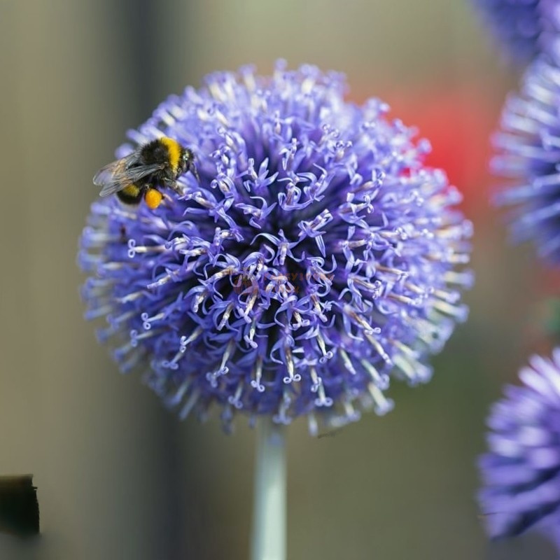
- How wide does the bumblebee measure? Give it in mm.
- around 8 mm
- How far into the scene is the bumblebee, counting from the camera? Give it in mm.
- around 148 mm
